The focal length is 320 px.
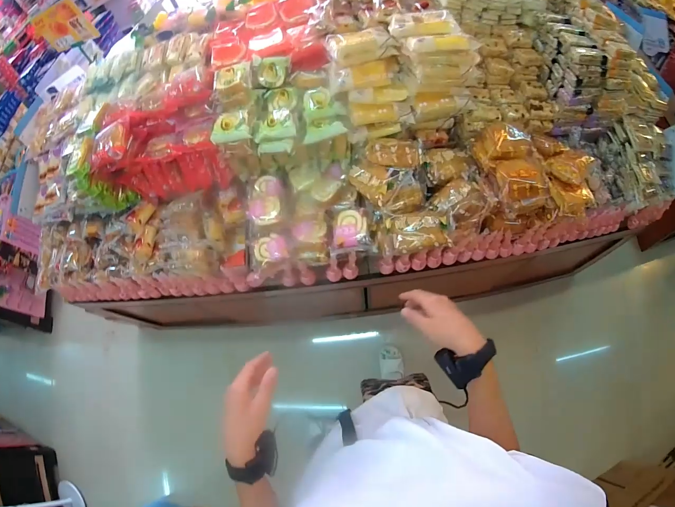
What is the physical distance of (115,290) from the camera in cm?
84.2

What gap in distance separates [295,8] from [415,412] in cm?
101.4

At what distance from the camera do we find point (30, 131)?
771 mm

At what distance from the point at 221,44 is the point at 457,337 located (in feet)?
2.920

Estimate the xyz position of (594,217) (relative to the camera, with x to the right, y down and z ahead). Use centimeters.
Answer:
(76.2, -8.9, 72.3)

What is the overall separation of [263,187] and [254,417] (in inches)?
21.84

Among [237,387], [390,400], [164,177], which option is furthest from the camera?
[164,177]

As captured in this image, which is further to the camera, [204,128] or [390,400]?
[204,128]

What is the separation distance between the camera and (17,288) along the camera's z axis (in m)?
1.345

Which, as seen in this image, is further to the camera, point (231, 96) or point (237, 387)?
point (231, 96)

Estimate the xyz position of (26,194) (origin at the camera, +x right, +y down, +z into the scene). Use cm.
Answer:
(-117.8, -20.8, 78.7)

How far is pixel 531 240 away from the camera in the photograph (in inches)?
30.44

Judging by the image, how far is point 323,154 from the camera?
0.773 meters

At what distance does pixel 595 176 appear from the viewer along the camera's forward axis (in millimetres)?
673

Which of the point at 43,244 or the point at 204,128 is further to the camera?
the point at 43,244

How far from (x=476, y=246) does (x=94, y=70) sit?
4.303 ft

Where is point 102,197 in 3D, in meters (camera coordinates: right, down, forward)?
(-0.673, -0.155, 0.741)

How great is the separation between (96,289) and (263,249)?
2.105 feet

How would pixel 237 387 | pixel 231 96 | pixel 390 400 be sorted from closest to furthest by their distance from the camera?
pixel 237 387 < pixel 390 400 < pixel 231 96

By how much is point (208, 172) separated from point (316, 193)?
303mm

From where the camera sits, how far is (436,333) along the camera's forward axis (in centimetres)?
44.8

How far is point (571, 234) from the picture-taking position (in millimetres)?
802

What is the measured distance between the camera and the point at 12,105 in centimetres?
122.7
